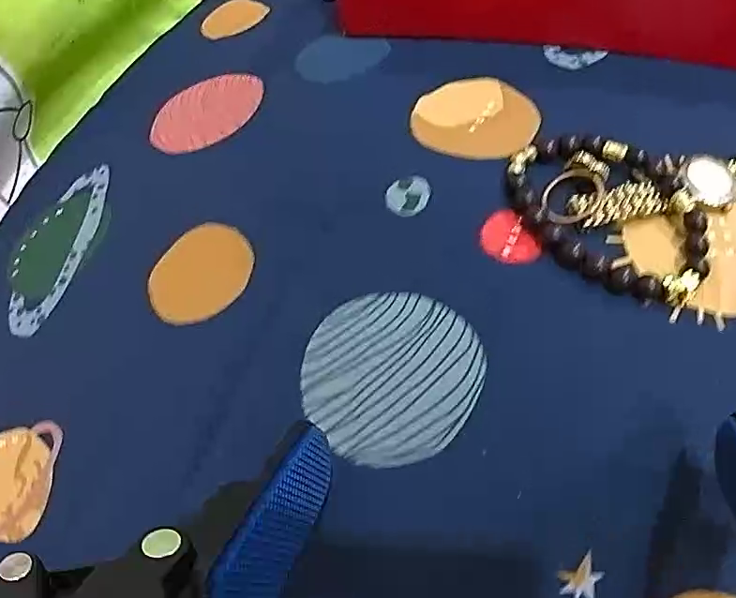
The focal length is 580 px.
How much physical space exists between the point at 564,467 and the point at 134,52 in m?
0.273

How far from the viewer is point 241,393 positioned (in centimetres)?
15.0

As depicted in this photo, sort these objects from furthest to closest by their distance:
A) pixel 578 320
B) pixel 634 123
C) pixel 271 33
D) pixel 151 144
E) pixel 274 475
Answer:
pixel 271 33 > pixel 151 144 > pixel 634 123 > pixel 578 320 > pixel 274 475

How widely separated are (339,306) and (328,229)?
0.028m

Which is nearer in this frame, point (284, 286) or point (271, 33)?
point (284, 286)

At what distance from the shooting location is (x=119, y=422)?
151 mm

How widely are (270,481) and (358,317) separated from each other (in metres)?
0.067

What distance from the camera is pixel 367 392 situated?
14.6cm

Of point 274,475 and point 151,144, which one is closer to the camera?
point 274,475

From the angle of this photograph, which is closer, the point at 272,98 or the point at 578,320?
the point at 578,320

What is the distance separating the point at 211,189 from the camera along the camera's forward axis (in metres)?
0.194

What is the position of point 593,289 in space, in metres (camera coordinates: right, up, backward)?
(0.063, 0.002, -0.152)

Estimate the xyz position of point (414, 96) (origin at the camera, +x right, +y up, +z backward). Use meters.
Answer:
(0.016, 0.076, -0.208)

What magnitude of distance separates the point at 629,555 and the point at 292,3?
276 mm

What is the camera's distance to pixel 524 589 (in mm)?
114

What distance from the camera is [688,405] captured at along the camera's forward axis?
129mm

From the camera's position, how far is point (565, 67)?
0.209 m

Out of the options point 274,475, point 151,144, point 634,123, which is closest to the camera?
point 274,475

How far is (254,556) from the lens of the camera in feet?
0.284

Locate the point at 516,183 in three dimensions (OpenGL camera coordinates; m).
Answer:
(0.046, 0.036, -0.173)

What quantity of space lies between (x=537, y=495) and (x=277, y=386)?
7.1 cm

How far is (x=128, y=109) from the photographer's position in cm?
23.3

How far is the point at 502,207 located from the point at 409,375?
6.2cm
